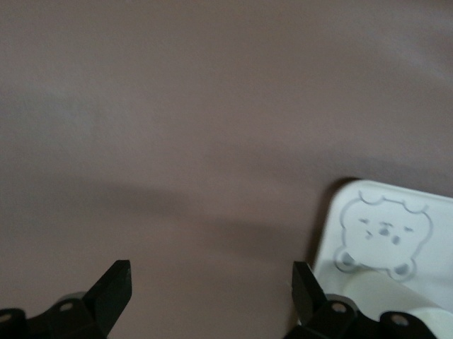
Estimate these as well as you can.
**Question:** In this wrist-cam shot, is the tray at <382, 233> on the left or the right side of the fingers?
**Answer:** right

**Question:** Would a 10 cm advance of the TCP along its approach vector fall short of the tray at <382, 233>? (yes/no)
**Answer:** yes

